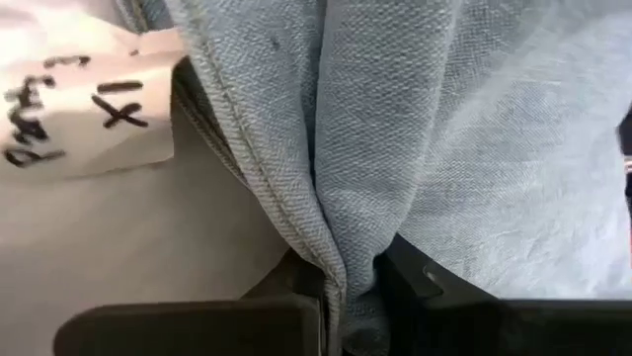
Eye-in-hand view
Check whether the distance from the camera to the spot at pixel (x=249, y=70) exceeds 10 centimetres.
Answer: no
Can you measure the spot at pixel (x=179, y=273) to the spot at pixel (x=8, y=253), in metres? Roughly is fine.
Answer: 0.04 metres
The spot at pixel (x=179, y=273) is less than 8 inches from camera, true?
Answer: yes
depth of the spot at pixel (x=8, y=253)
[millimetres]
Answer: 71 millimetres
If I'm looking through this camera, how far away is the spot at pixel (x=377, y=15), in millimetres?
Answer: 73 millimetres
